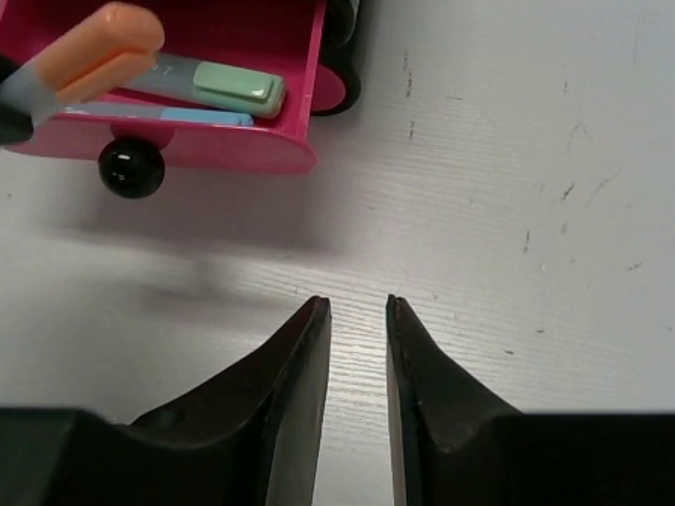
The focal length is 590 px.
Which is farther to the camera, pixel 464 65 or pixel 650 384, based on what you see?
pixel 464 65

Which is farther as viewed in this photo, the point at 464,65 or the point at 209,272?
the point at 464,65

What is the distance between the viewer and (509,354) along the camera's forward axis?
1.068 ft

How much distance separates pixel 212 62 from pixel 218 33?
1.6 cm

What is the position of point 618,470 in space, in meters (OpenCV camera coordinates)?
(0.015, 0.012, 0.031)

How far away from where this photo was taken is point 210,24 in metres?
0.323

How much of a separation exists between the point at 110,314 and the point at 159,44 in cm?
20.0

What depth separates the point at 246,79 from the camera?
0.307 meters

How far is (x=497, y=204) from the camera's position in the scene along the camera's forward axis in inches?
14.17

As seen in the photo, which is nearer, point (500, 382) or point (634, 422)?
point (634, 422)

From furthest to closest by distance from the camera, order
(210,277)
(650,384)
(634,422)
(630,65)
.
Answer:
(630,65) → (210,277) → (650,384) → (634,422)

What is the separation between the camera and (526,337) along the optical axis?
0.328 metres

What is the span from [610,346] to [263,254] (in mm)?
208

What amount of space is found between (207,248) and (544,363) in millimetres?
209

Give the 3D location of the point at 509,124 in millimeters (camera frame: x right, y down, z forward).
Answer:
(113, -84, 380)

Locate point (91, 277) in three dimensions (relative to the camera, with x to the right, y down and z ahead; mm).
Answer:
(-148, 14, 368)

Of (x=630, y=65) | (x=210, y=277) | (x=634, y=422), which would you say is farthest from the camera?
(x=630, y=65)

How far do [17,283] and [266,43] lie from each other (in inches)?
8.24

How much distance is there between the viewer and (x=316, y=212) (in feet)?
1.212

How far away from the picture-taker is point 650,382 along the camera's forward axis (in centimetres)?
31.2

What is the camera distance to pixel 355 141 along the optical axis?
15.19 inches

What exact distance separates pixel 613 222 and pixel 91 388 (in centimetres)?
32.0

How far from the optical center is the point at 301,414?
4.68 inches
